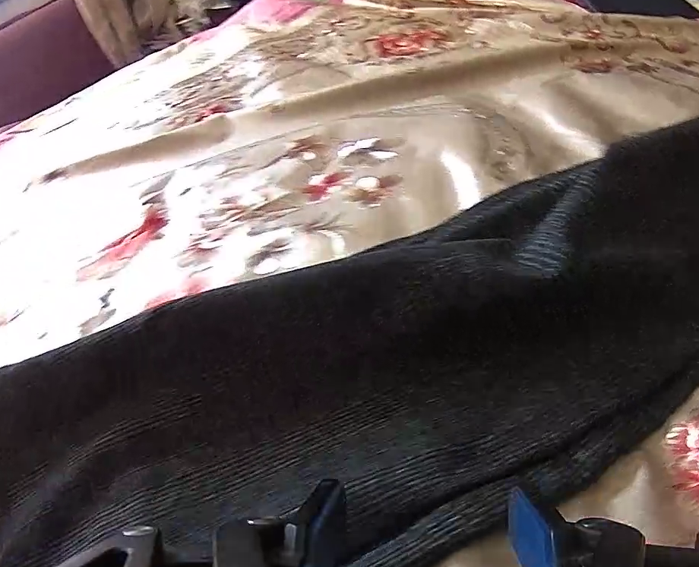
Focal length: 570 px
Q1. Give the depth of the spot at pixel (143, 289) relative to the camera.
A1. Roughly 0.360 meters

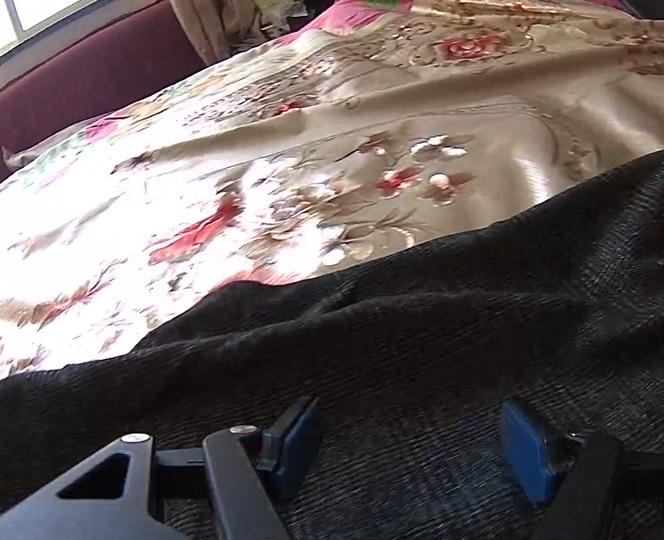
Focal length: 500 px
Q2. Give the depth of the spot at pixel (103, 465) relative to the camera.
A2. Roughly 0.085 meters

